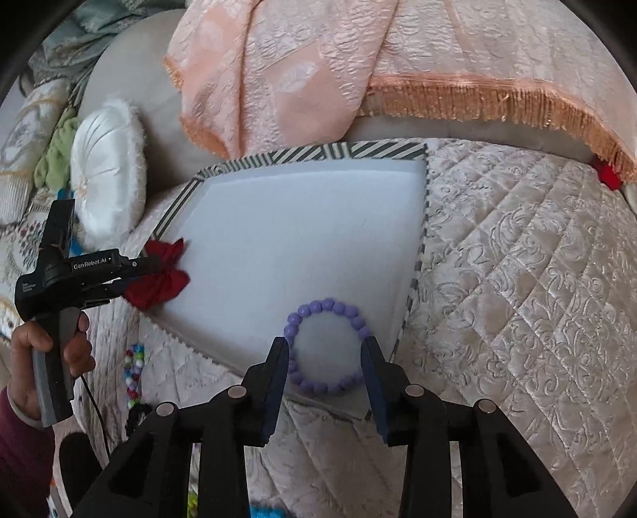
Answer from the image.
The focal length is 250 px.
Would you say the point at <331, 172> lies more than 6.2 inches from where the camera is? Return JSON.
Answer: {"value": true}
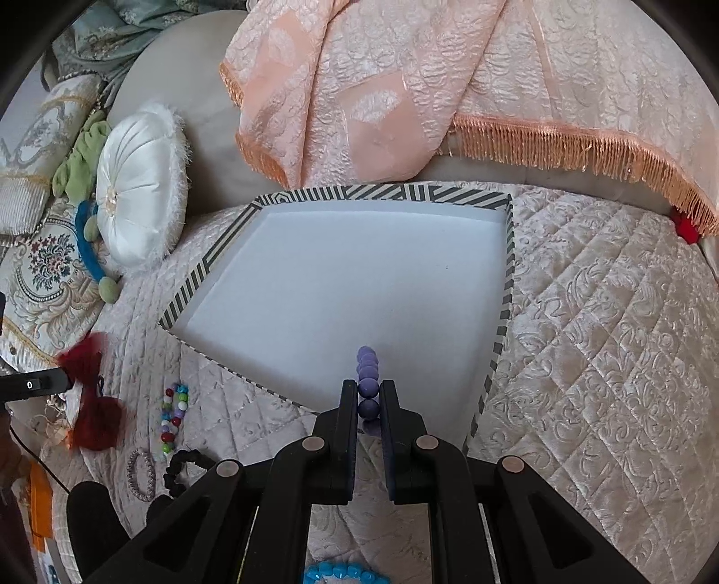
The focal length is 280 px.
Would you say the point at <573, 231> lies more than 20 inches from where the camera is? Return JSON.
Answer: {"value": false}
